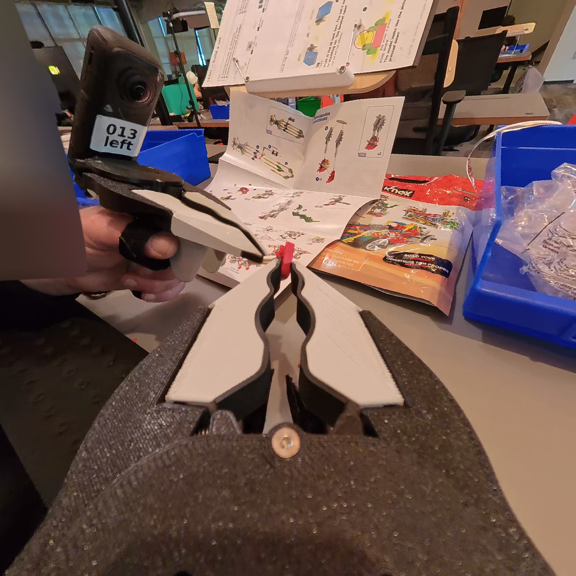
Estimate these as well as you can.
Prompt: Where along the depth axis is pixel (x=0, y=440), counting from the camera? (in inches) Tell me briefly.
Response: The estimated depth of pixel (x=0, y=440) from the camera is 7.3 inches.

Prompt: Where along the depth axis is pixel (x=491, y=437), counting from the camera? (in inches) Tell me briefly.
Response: The estimated depth of pixel (x=491, y=437) from the camera is 6.3 inches.

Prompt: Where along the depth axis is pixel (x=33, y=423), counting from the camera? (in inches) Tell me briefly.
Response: The estimated depth of pixel (x=33, y=423) from the camera is 7.1 inches.

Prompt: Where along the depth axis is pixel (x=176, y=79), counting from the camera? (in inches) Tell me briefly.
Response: The estimated depth of pixel (x=176, y=79) from the camera is 109.0 inches.

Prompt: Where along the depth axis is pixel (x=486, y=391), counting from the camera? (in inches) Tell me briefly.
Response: The estimated depth of pixel (x=486, y=391) from the camera is 7.1 inches.

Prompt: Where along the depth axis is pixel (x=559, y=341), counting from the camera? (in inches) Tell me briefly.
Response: The estimated depth of pixel (x=559, y=341) from the camera is 7.5 inches.

